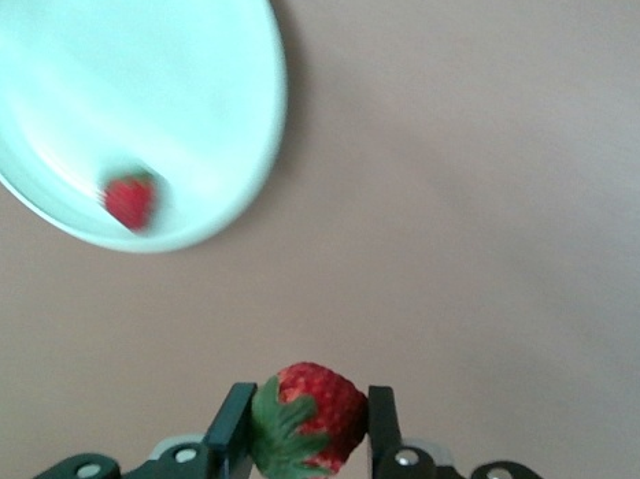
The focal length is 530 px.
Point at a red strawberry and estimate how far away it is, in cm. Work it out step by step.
Pixel: (128, 197)
Edge pixels: (129, 174), (129, 227)
Size in the image = 227 − 174 = 53 px
Actual size ≈ 3.1 cm
Depth = focal length × actual size ÷ size in the image = 530 × 3.1 ÷ 53 = 31.0 cm
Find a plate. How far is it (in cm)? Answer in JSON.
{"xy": [107, 44], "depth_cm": 29.6}
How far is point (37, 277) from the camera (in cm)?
37.0
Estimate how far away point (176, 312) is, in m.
0.358
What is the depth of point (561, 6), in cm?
25.1
